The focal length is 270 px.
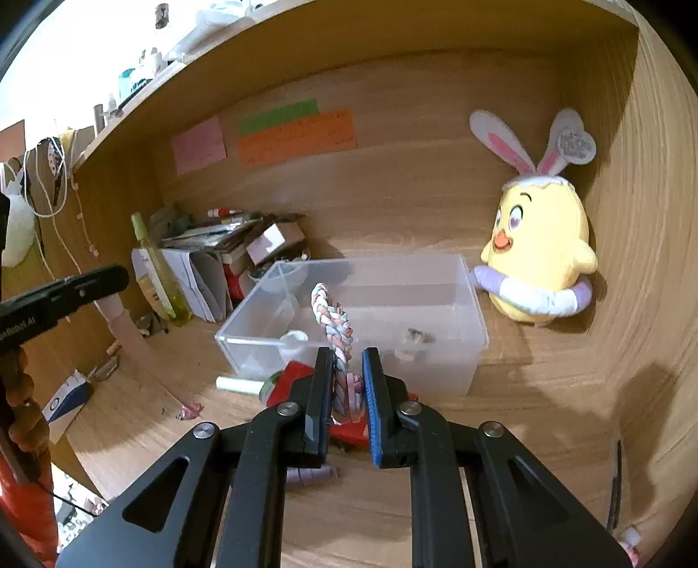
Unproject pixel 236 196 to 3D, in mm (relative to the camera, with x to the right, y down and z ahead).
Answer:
(-203, -176, 458)

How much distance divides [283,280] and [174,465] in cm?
34.7

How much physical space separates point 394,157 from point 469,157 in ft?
0.358

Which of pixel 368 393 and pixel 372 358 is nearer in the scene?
pixel 368 393

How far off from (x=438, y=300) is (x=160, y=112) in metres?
0.493

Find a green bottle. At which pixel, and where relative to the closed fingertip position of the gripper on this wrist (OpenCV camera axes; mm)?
(159, 271), offset (-315, -69, 248)

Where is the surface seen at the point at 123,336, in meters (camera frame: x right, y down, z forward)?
(-0.168, 0.035, 0.152)

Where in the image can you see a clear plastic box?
(473, 301)

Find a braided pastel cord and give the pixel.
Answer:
(333, 325)

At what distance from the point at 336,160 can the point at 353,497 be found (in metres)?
0.419

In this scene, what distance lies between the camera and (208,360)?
34.1 centimetres

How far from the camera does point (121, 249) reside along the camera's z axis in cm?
41.1

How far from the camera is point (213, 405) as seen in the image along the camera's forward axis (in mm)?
270

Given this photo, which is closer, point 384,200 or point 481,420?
point 481,420

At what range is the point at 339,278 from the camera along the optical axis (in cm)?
37.0

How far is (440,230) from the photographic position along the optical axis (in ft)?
1.283

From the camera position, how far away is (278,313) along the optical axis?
0.372 m

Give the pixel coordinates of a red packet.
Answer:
(286, 379)

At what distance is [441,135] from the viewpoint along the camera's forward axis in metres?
0.312

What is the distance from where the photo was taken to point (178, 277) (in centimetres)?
39.7

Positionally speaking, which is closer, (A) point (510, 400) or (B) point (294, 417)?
(B) point (294, 417)

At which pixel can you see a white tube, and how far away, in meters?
(237, 384), 0.279 meters
